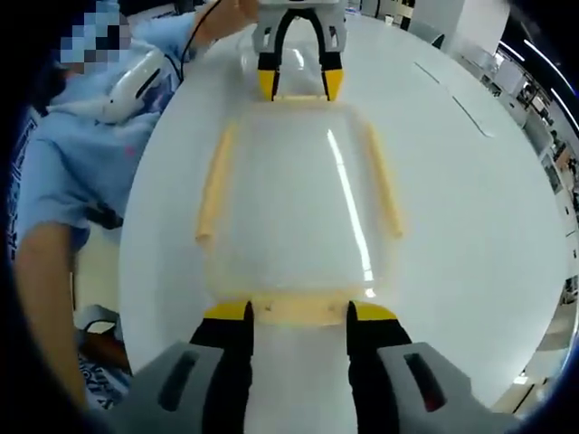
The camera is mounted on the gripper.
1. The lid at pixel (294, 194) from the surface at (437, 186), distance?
5.9 inches.
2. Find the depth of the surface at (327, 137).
7.1 inches.
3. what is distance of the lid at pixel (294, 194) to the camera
6.1 inches.
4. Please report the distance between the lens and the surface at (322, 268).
5.2 inches.
